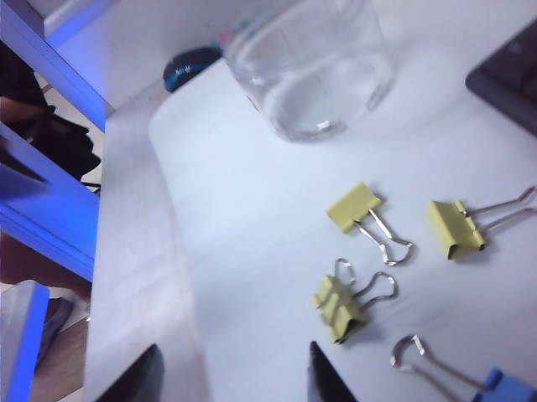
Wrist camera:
[request] Of the two objects the yellow clip @ (x=344, y=317) and the keyboard @ (x=504, y=79), which is at the greater distance from the gripper's fingertips?
[reply] keyboard
[request] Could you work out how the blue clip @ (x=504, y=389) must move to reach the yellow clip @ (x=344, y=317), in terms of the camera's left/right, up/down and forward/back? Answer in cm. Positive means left and down and forward.
[reply] (4.4, -1.0, 4.2)
